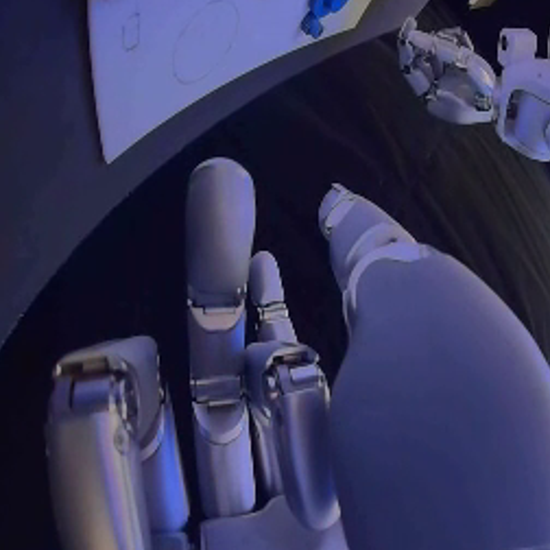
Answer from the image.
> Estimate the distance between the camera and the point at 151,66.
7.4 inches
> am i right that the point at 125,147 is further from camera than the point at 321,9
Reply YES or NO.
NO
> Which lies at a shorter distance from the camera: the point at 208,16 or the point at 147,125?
the point at 208,16
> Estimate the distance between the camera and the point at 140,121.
8.7 inches
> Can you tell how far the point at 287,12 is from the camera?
10.2 inches
